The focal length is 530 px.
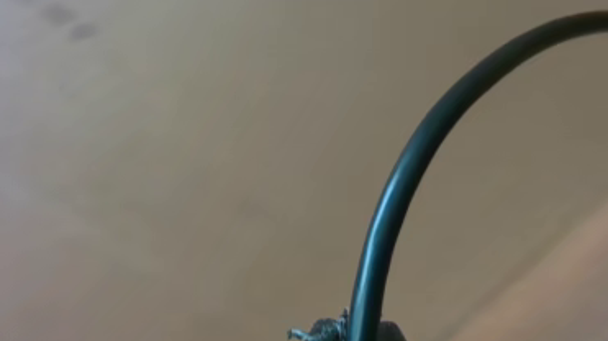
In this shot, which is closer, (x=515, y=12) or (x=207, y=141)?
(x=515, y=12)

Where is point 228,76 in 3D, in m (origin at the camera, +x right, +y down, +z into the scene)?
(-0.068, -0.088, 0.504)

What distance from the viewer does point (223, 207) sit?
1.875 feet

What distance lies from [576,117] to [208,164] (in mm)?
374

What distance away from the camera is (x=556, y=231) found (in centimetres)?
56.7

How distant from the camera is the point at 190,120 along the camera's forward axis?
0.528m

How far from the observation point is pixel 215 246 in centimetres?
59.6

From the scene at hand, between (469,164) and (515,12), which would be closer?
(515,12)

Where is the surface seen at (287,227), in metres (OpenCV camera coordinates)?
(-0.016, 0.060, 0.580)

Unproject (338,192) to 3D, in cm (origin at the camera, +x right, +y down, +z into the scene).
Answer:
(3.7, 2.3, 55.7)

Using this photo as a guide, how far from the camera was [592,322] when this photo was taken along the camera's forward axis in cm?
47.3

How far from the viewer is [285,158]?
1.775ft

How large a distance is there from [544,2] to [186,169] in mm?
382

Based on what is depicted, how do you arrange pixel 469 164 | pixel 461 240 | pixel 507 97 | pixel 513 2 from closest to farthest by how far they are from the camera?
1. pixel 513 2
2. pixel 507 97
3. pixel 469 164
4. pixel 461 240

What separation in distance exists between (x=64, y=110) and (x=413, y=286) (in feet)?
1.343

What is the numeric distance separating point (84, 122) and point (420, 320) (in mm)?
428

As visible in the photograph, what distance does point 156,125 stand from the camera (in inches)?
20.93

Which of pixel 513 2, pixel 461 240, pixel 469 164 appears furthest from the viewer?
pixel 461 240

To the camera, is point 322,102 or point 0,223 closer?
point 322,102

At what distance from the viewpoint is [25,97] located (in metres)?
0.529

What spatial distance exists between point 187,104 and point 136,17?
8.9 cm

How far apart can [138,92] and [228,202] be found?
0.141 meters

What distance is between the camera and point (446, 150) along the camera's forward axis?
0.531 meters
